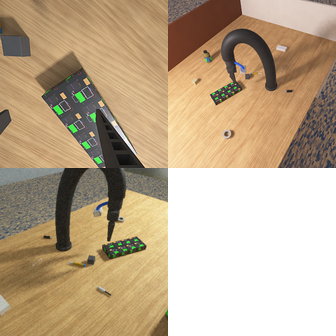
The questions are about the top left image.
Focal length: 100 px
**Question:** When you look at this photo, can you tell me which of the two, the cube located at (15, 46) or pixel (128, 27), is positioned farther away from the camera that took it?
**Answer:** pixel (128, 27)

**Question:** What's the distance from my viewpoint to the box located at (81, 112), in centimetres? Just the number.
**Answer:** 20.2

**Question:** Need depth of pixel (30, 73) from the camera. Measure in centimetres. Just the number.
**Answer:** 20.8

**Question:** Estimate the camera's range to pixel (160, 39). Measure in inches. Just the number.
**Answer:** 7.7

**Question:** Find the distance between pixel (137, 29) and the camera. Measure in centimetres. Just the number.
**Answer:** 19.0

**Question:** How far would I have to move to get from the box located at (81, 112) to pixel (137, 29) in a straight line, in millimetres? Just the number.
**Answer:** 179

